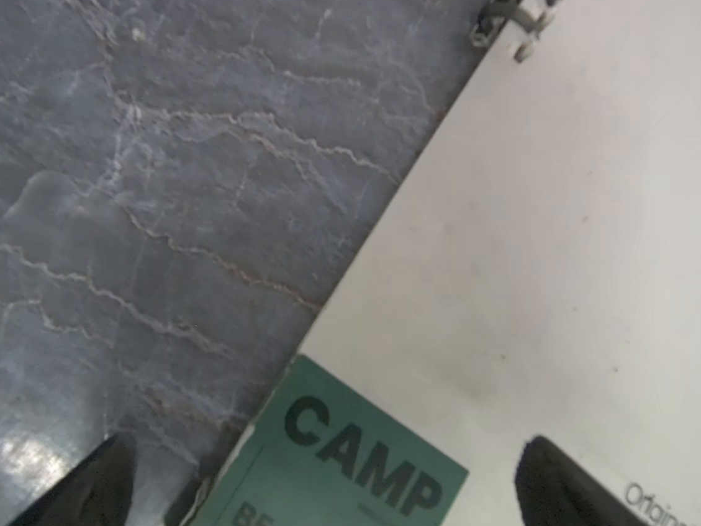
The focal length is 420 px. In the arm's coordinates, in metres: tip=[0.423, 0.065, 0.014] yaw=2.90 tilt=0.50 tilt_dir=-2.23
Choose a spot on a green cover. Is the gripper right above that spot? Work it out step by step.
Green cover: at (334, 493)
Where the gripper would land: (324, 435)
Gap right in the picture ≈ 0.002 m
Gap up in the picture ≈ -0.013 m
Picture right, in the arm's axes = (cos(yaw), sin(yaw)) = (cos(2.90), sin(2.90)) = (-0.971, 0.239)
Picture up, in the arm's axes = (-sin(yaw), cos(yaw)) = (-0.239, -0.971)
Move = gap right * picture right + gap up * picture up = 0.002 * (-0.971, 0.239) + (-0.013) * (-0.239, -0.971) = (0.001, 0.013) m
Goal = tip + move = (0.423, 0.065) + (0.001, 0.013) = (0.424, 0.078) m
Length of the move = sqrt(0.001^2 + 0.013^2) = 0.013 m
Lined up (within 0.02 m)? 0.013 < 0.02, so yes
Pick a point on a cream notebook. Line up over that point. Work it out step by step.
Cream notebook: at (636, 278)
Where the gripper would land: (324, 435)
Gap right in the picture ≈ 0.089 m
Gap up in the picture ≈ 0.033 m
Picture right, in the arm's axes = (cos(yaw), sin(yaw)) = (cos(2.90), sin(2.90)) = (-0.971, 0.239)
Picture up, in the arm's axes = (-sin(yaw), cos(yaw)) = (-0.239, -0.971)
Move = gap right * picture right + gap up * picture up = 0.089 * (-0.971, 0.239) + 0.033 * (-0.239, -0.971) = (-0.094, -0.011) m
Goal = tip + move = (0.423, 0.065) + (-0.094, -0.011) = (0.329, 0.054) m
Length of the move = sqrt((-0.094)^2 + (-0.011)^2) = 0.095 m
Lined up already (within 0.02 m)? 0.095 >= 0.02, so no
